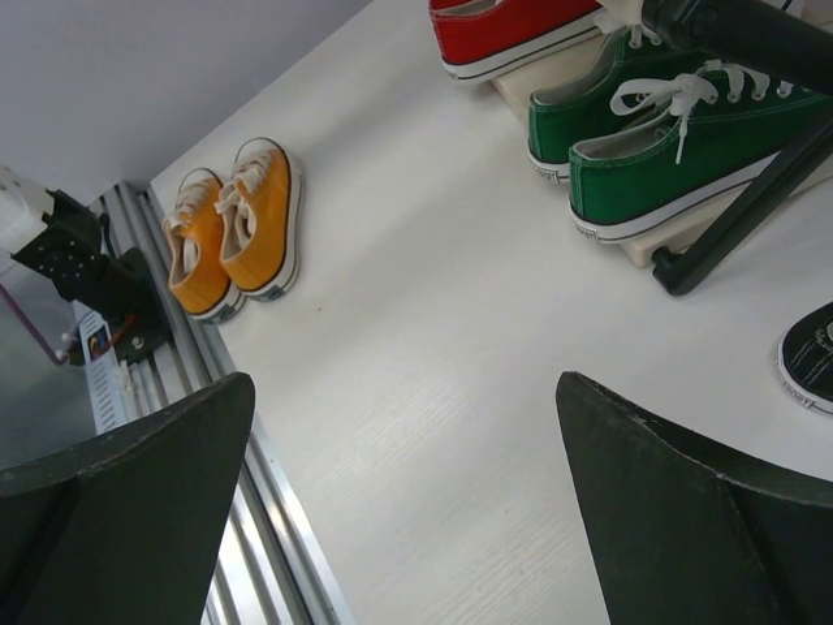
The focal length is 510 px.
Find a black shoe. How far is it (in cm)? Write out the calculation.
Location: (805, 350)
Edge pixels: (804, 318), (804, 405)
Span in pixels = 405 - 318 = 87 px
Physical span ≈ 5.4 cm
Distance from the camera = focal length × physical span / span in pixels = 510 × 5.4 / 87 = 31.7 cm
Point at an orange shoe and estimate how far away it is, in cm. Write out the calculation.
Location: (258, 205)
Edge pixels: (223, 217), (297, 221)
Span in pixels = √((297 - 223)² + (221 - 217)²) = 74 px
Physical span ≈ 7.9 cm
Distance from the camera = focal length × physical span / span in pixels = 510 × 7.9 / 74 = 54.4 cm
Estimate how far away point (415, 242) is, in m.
0.510
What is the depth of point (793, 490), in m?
0.070
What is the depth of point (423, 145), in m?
0.582
